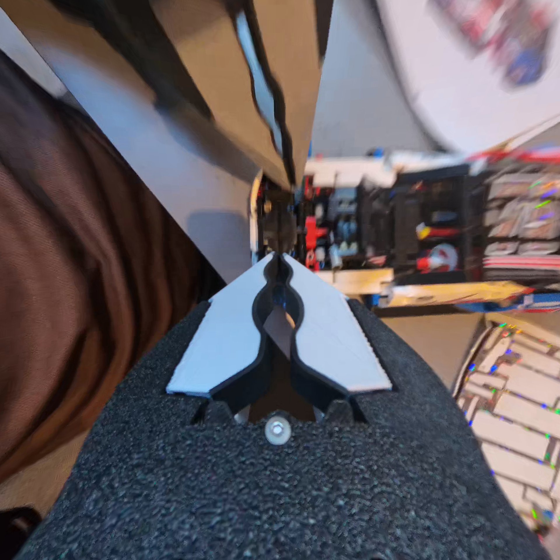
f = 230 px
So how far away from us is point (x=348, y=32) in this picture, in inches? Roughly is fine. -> 8 in.
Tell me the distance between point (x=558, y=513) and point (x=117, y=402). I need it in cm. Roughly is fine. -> 41 cm.
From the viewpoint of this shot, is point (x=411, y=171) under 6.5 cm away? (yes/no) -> No.
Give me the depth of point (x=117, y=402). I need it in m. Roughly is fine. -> 0.06 m.
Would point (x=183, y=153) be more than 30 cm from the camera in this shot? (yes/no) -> No.
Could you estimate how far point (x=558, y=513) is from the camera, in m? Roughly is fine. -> 0.23 m.
